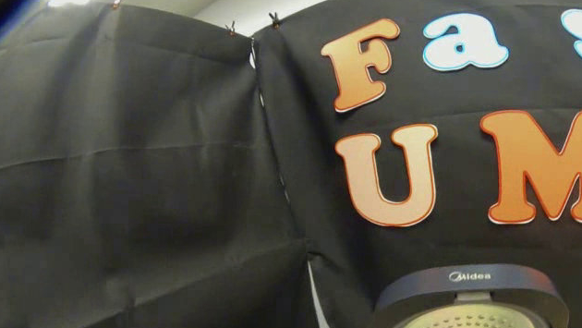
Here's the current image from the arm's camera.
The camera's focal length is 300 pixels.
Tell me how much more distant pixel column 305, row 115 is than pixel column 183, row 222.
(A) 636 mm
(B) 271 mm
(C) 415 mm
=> (C)
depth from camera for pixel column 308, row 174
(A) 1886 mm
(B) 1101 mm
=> (B)
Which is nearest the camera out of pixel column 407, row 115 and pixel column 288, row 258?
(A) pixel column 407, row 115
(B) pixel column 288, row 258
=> (A)
